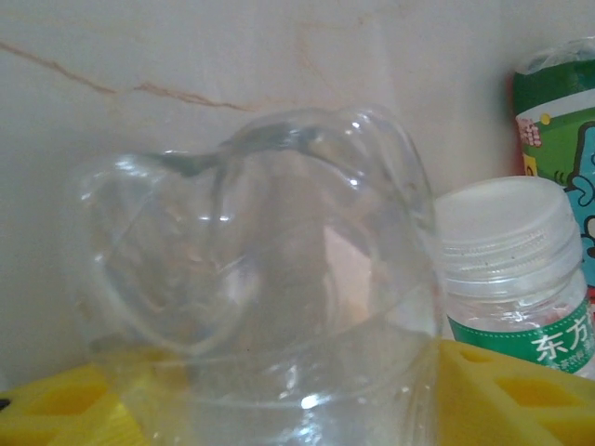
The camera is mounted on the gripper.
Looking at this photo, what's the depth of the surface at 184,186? About 0.087 m.
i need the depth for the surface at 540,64 The depth is 0.126 m.
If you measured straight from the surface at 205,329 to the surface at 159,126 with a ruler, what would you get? Just about 0.050 m.
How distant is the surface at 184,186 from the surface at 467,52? Looks like 0.113 m.
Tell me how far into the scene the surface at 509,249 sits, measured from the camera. The surface at 509,249 sits about 0.090 m away.
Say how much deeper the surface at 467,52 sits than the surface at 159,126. About 0.047 m further away.
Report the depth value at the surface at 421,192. The camera is 0.125 m from the surface at 421,192.
